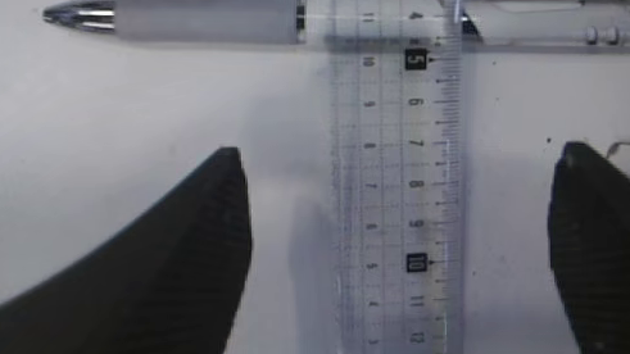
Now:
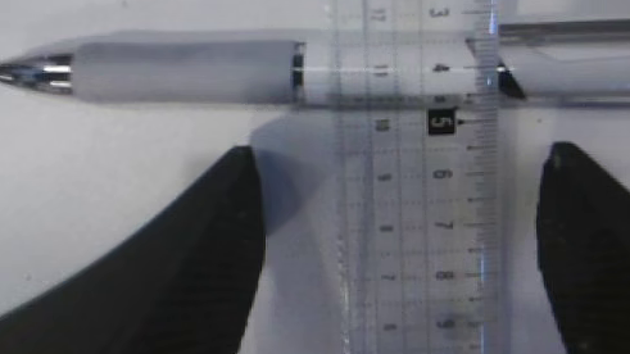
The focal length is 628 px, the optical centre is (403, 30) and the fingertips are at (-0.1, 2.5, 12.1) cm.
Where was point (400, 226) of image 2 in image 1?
[381, 143]
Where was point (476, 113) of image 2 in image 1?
[443, 53]
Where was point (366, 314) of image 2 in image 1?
[352, 216]
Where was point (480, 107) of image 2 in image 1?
[447, 48]
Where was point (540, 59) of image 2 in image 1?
[496, 11]
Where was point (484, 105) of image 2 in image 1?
[450, 46]
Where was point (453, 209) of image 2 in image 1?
[424, 130]
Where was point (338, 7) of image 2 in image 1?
out of view
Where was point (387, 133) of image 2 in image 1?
[372, 68]
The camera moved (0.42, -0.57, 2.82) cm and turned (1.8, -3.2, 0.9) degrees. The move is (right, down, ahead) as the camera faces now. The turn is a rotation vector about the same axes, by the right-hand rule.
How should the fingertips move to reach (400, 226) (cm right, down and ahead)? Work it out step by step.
Match in image 1: (381, 143)
Lens distortion: small
With the camera's turn undone = (381, 143) rotated by (-1.8, 3.2, -0.9) degrees = (418, 164)
Parallax in y = 164 - 226 = -62 px
Pixels from centre = 164 - 30 = 134 px
Depth = (focal length * move down - pixels from centre * move ahead) / parallax = (628 * (-0.57) - 134 * 2.82) / (-62) = (-357.96 - 377.88) / (-62) = -735.84 / (-62) = 11.9 cm
Right of the camera = (x - centre x) * depth / focal length = (400 - 403) * 11.9 / 628 = -0.1 cm
Down from the camera = (y - centre y) * depth / focal length = (226 - 30) * 11.9 / 628 = 3.7 cm
From the fingertips = (right, down, depth) - fingertips = (-0.1, 3.7, 11.9) - (-0.1, 2.5, 12.1) = (0.0, 1.2, -0.2) cm
Between the fingers? yes
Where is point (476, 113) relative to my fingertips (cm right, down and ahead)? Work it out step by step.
Match in image 1: (443, 53)
Lens distortion: small
With the camera's turn undone = (443, 53) rotated by (-1.8, 3.2, -0.9) degrees = (479, 72)
Parallax in y = 72 - 113 = -41 px
Pixels from centre = 72 - 30 = 42 px
Depth = (focal length * move down - pixels from centre * move ahead) / parallax = (628 * (-0.57) - 42 * 2.82) / (-41) = (-357.96 - 118.44) / (-41) = -476.4 / (-41) = 11.6 cm
Right of the camera = (x - centre x) * depth / focal length = (476 - 403) * 11.6 / 628 = 1.3 cm
Down from the camera = (y - centre y) * depth / focal length = (113 - 30) * 11.6 / 628 = 1.5 cm
From the fingertips = (right, down, depth) - fingertips = (1.3, 1.5, 11.6) - (-0.1, 2.5, 12.1) = (1.4, -1.0, -0.5) cm
Between the fingers? maybe
